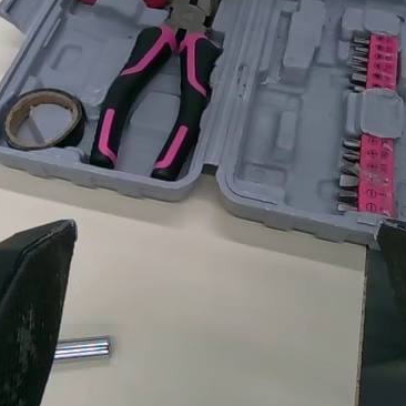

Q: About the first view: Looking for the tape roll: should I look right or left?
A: left
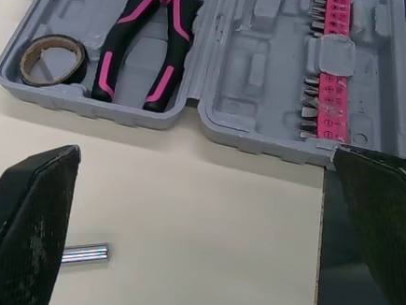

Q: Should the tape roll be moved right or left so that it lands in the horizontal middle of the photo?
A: right
